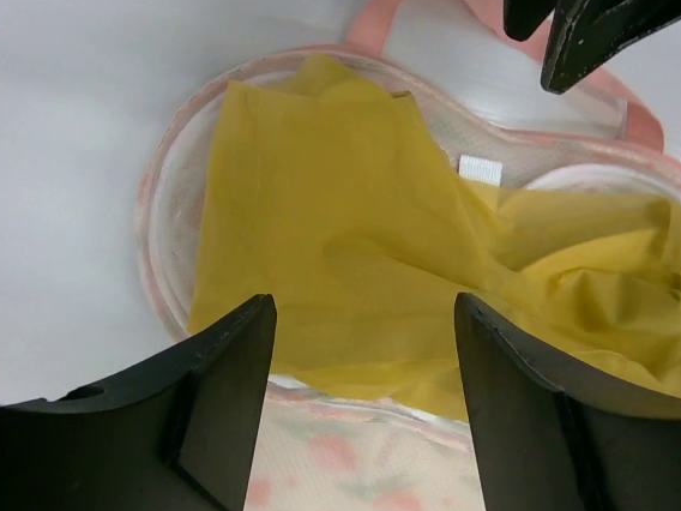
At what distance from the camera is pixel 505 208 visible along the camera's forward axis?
0.23 metres

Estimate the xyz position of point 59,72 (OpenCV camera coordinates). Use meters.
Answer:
(-0.139, -0.090, 0.233)

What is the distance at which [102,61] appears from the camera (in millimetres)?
234

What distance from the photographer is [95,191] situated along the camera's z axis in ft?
0.79

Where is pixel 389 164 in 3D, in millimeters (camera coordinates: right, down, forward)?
(22, -40, 206)

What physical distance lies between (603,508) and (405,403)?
0.18 meters

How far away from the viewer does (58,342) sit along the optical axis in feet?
0.81

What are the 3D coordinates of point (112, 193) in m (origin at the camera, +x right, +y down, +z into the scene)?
(-0.116, -0.031, 0.240)

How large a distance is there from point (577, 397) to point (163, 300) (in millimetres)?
219

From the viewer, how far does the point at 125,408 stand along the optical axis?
0.204ft

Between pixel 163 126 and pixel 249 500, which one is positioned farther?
pixel 249 500

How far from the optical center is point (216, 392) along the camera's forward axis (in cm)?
9.5

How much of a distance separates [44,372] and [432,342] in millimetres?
199

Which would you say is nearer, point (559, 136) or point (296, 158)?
point (296, 158)

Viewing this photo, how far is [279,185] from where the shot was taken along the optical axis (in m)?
0.21

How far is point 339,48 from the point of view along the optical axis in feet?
0.74

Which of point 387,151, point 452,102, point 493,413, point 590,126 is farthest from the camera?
point 590,126

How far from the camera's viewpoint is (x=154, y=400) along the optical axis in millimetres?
70

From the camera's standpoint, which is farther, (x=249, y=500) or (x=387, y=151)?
(x=249, y=500)

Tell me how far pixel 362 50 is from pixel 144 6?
0.364ft

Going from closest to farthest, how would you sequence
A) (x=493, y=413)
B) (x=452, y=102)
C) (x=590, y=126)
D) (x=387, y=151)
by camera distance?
(x=493, y=413) < (x=387, y=151) < (x=452, y=102) < (x=590, y=126)

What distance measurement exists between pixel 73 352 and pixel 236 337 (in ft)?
0.60

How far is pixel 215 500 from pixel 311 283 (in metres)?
0.13
